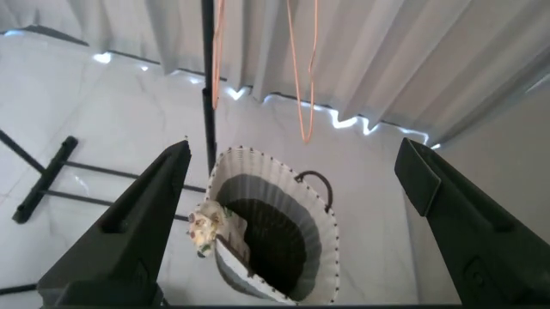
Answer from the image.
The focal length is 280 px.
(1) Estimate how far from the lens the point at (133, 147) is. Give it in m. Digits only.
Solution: 1.33
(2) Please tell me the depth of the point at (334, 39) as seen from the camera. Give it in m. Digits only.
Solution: 1.27
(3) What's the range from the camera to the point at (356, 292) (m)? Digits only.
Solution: 1.17
